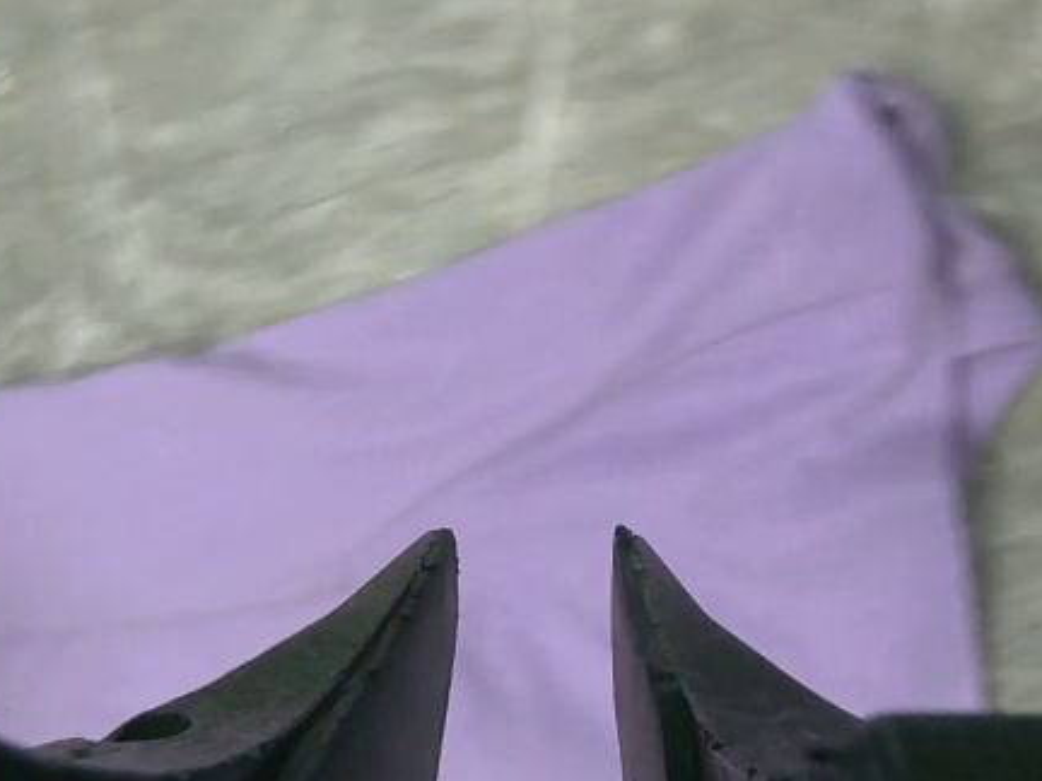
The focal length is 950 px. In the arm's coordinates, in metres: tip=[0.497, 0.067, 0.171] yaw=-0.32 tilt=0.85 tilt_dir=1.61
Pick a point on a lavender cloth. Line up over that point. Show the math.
Lavender cloth: pixel (756, 362)
Going straight down, the gripper lands at: (740, 452)
Gap right in the image ≈ 0.004 m
Gap up in the image ≈ 0.028 m
Image right, in the arm's axes = (cos(yaw), sin(yaw)) = (cos(-0.32), sin(-0.32)) = (0.949, -0.315)
Image up, in the arm's axes = (-sin(yaw), cos(yaw)) = (0.315, 0.949)
Move = gap right * image right + gap up * image up = 0.004 * (0.949, -0.315) + 0.028 * (0.315, 0.949) = (0.013, 0.025) m
Target = tip + move = (0.497, 0.067) + (0.013, 0.025) = (0.510, 0.092) m
Distance to move = sqrt(0.013^2 + 0.025^2) = 0.028 m
Already lined up (within 0.02 m)? 0.028 >= 0.02, so no
